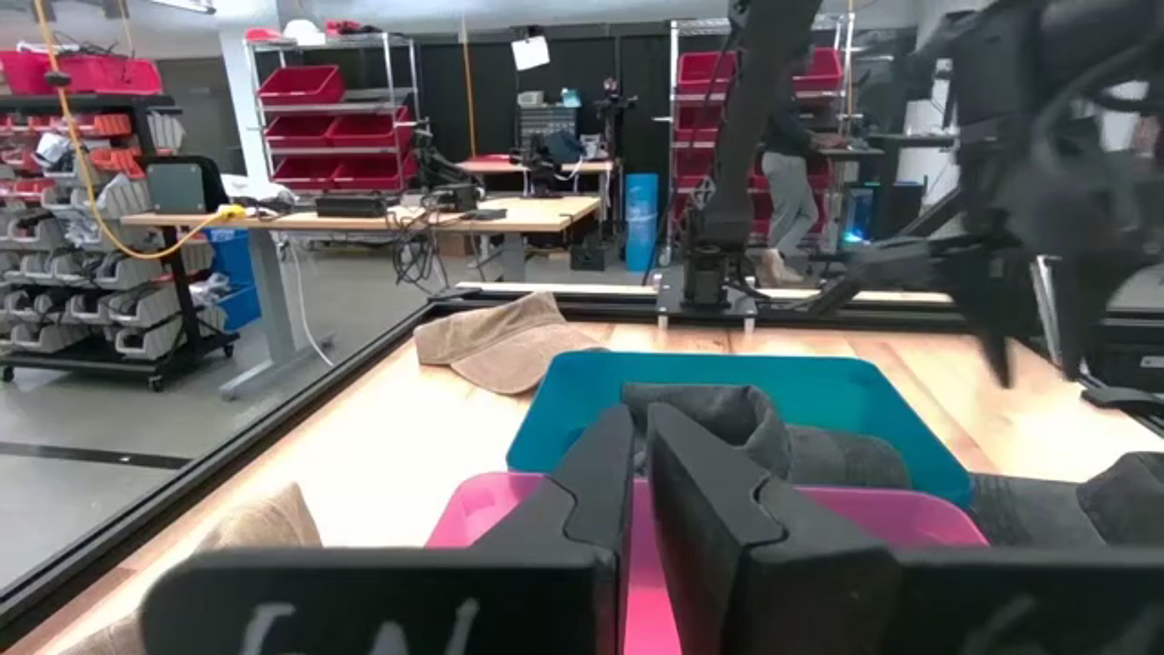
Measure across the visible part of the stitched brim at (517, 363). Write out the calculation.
Real size: about 13.3 cm
Edges: (475, 383), (583, 334)
Size in pixels = sqrt((583 - 475)^2 + (383 - 334)^2) = 119 px
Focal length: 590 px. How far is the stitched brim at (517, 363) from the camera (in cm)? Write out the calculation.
Depth = focal length * real size / size in pixels = 590 * 13.3 / 119 = 65.9 cm
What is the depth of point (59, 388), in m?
2.88
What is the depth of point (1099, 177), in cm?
27.3
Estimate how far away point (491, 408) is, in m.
0.56
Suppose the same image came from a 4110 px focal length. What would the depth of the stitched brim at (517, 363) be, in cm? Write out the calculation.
Depth = focal length * real size / size in pixels = 4110 * 13.3 / 119 = 459.4 cm
